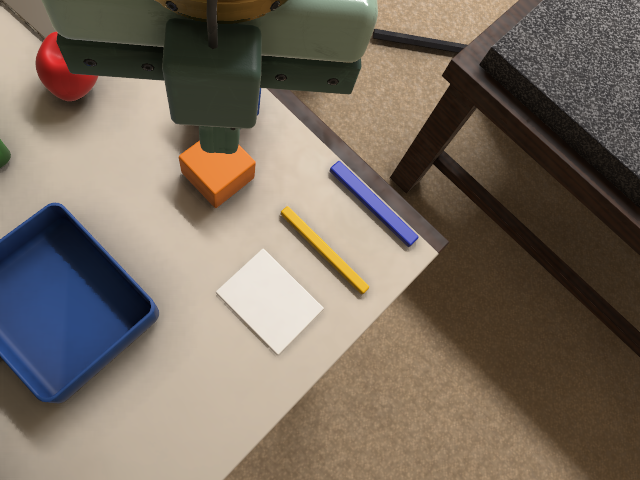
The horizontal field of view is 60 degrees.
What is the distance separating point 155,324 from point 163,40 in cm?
33.2

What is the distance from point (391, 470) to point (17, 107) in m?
1.019

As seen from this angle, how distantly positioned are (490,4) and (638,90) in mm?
837

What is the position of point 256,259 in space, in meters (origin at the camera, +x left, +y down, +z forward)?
(0.058, 0.018, 0.510)

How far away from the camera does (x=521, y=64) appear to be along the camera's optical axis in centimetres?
92.4

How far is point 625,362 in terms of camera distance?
1359mm

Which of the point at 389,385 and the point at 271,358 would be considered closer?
the point at 271,358

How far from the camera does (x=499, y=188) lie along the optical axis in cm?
145.9

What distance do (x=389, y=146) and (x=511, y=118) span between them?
513mm

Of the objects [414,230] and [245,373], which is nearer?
[245,373]

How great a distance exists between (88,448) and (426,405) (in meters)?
0.938

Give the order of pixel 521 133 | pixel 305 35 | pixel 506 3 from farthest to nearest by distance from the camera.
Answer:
pixel 506 3 > pixel 521 133 > pixel 305 35

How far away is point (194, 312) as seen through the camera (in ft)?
1.604

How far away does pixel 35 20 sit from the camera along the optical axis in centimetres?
54.9

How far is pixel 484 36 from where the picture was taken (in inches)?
39.16

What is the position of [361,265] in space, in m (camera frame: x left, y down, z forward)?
(-0.039, 0.024, 0.526)

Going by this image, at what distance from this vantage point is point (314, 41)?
0.196 meters

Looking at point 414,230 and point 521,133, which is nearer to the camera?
point 414,230

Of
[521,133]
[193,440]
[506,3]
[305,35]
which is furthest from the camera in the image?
[506,3]

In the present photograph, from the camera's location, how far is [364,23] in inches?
7.44

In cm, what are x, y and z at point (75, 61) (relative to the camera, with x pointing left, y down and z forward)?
(9.1, -6.6, 20.5)

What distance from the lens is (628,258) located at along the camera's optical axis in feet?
4.764

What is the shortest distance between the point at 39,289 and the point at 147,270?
0.089 m
